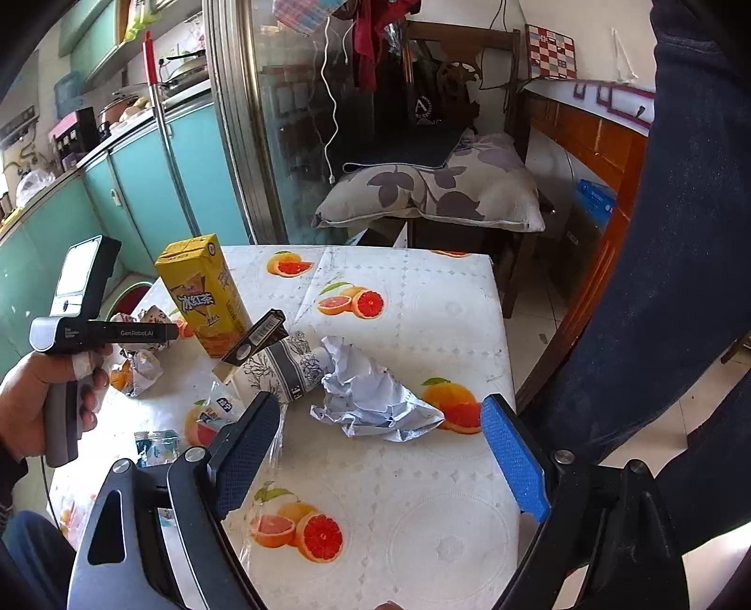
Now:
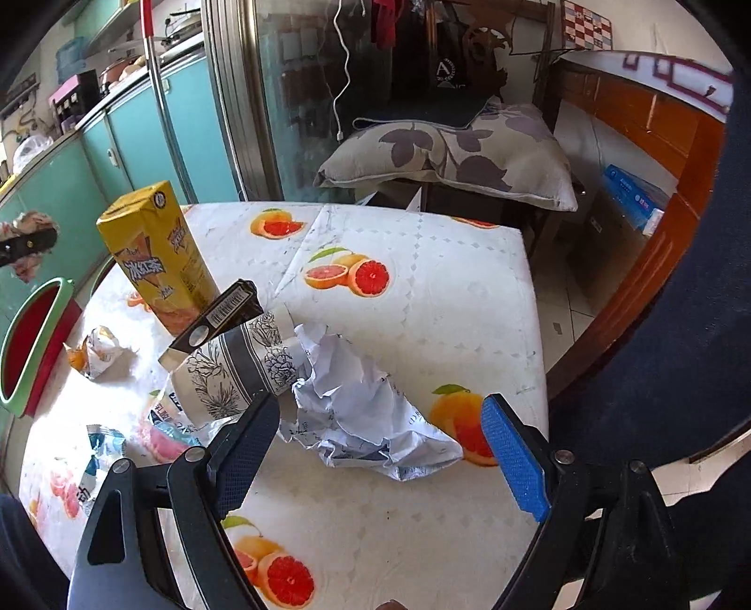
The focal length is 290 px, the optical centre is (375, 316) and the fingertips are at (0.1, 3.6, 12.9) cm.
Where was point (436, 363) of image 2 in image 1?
[423, 363]
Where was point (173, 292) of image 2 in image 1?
[218, 319]
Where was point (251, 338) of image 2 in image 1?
[289, 349]
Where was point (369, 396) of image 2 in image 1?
[375, 385]
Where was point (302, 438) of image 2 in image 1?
[330, 415]
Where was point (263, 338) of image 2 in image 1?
[297, 349]
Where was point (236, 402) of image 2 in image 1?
[280, 395]
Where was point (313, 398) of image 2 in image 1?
[337, 386]
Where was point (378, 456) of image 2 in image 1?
[385, 425]
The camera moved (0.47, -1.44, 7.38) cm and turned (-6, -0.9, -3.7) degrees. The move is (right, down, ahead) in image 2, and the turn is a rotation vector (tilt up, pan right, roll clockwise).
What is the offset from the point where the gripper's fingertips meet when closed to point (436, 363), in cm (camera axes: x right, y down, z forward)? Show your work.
Same point in image 1: (423, 363)
Lens distortion: small
Corrected for the turn = (423, 363) rotated by (6, 0.9, 3.7) degrees = (425, 335)
Disparity in y = 335 − 363 = -28 px
Pixels from centre = 335 − 316 = 19 px
Depth = (focal length × move down − pixels from centre × move ahead) / disparity = (290 × (-1.44) − 19 × 7.38) / (-28) = (-417.6 − 140.22) / (-28) = -557.82 / (-28) = 19.9 cm
Right of the camera = (x − centre x) × depth / focal length = (436 − 375) × 19.9 / 290 = 4.2 cm
Down from the camera = (y − centre y) × depth / focal length = (363 − 316) × 19.9 / 290 = 3.2 cm
Offset = (right, down, depth) − fingertips = (4.2, 3.2, 19.9) − (0.1, 3.6, 12.9) = (4.1, -0.4, 7.0) cm
Would closing now pinch that exact spot? no
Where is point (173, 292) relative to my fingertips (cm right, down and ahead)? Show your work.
Same point in image 1: (218, 319)
Lens distortion: too large to triangulate
Depth ≈ 17.7 cm
Right of the camera ≈ -15.1 cm
Down from the camera ≈ -1.8 cm
Offset = (right, down, depth) − fingertips = (-15.1, -1.8, 17.7) − (0.1, 3.6, 12.9) = (-15.2, -5.4, 4.8) cm
Would closing now pinch that exact spot? no
